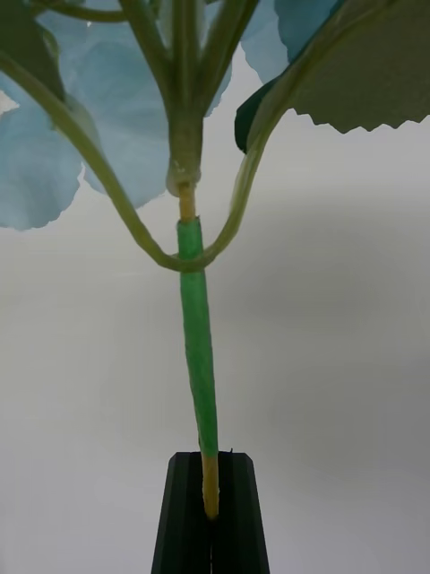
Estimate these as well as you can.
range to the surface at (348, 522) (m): 0.326
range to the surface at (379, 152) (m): 0.276
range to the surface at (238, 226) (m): 0.283
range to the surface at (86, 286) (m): 0.290
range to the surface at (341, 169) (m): 0.277
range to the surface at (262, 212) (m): 0.282
